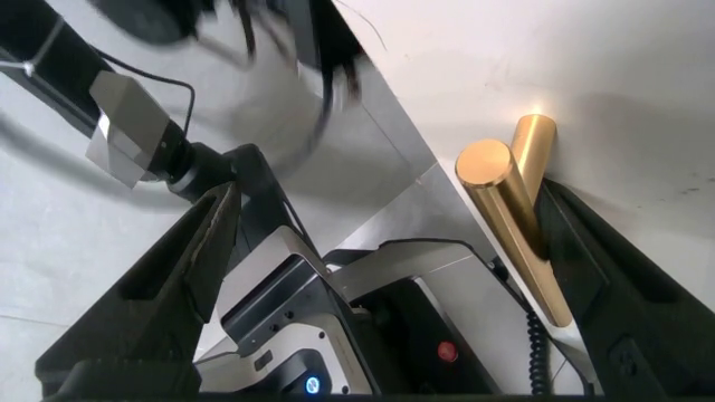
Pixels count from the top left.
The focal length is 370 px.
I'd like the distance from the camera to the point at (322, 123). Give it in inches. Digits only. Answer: 30.2
